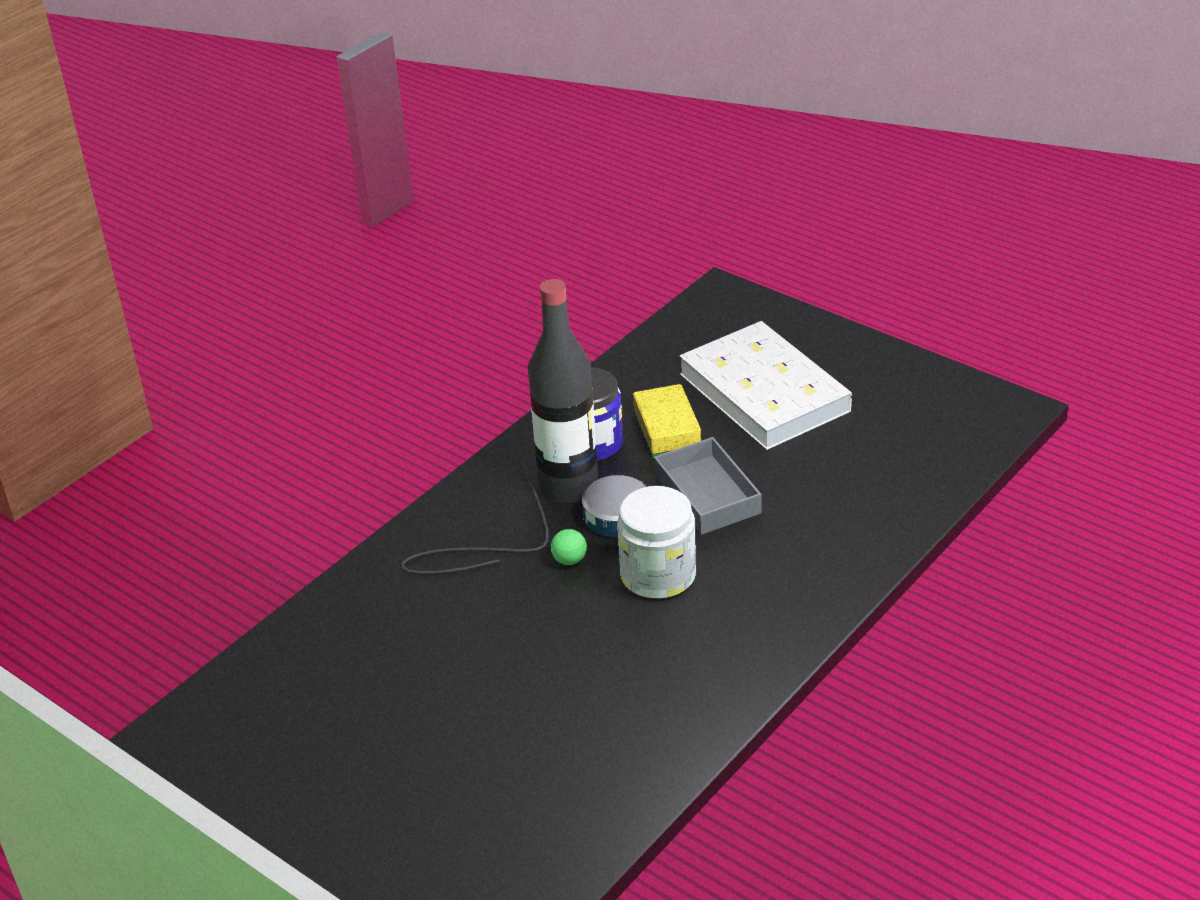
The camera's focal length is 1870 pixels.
Q1. How far is the ball at (x=568, y=547) to the jar at (x=656, y=542)? Tell me briefly.
A1. About 0.13m apart.

Q2. How far does the tray at (x=709, y=484) lie from the point of view of this shot? Tell me briefly.
A2. 2.34m from the camera.

Q3. If I'm looking through this camera, how far away is the ball at (x=568, y=547)? Tell me briefly.
A3. Depth: 2.22m.

Q4. Farther one, the point at (x=557, y=411) or the point at (x=469, y=432)? Tell me briefly.
A4. My answer is the point at (x=469, y=432).

Q5. How far from the camera would you say the sponge at (x=666, y=419) is? Tell me briefly.
A5. It's 2.40m away.

